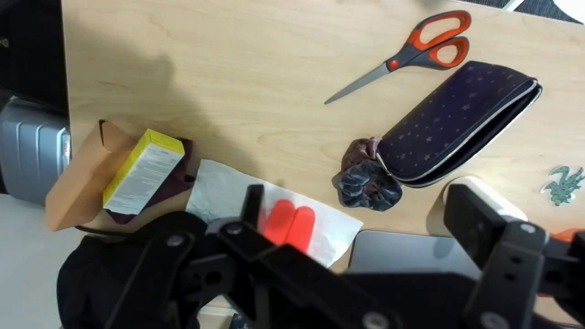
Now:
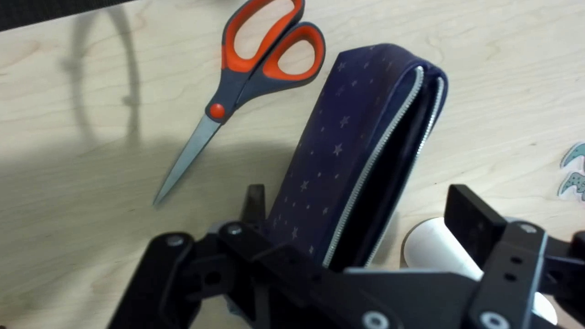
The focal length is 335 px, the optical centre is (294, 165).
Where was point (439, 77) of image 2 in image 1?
[540, 89]
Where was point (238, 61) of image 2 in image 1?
[419, 42]
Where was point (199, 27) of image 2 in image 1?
[406, 15]
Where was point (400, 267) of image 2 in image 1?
[436, 200]
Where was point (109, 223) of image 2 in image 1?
[293, 103]
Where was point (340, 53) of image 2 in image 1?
[470, 61]
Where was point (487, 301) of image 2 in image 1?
on the gripper
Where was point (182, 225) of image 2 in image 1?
[332, 122]
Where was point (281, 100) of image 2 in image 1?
[425, 73]
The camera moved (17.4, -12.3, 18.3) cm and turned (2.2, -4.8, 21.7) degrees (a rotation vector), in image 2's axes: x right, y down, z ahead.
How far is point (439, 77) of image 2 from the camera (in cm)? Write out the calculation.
Match in image 1: (540, 89)
Lens distortion: small
Without the rotation = (540, 89) rotated by (-2.2, 4.8, -21.7) degrees = (535, 3)
Disparity in x = 535 - 439 = 96 px
Pixels from centre = 535 - 294 = 241 px
Depth = (focal length · move right - pixels from centre · move ahead) / disparity = (335 · 17.4 - 241 · 18.3) / 96 = (5829 - 4410.3) / 96 = 1418.7 / 96 = 14.8 cm
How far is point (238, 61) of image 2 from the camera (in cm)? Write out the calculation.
Match in image 1: (419, 42)
Lens distortion: small
Without the rotation = (419, 42) rotated by (-2.2, 4.8, -21.7) degrees = (396, 10)
Disparity in x = 396 - 238 = 158 px
Pixels from centre = 396 - 294 = 102 px
Depth = (focal length · move right - pixels from centre · move ahead) / disparity = (335 · 17.4 - 102 · 18.3) / 158 = (5829 - 1866.6) / 158 = 3962.4 / 158 = 25.1 cm
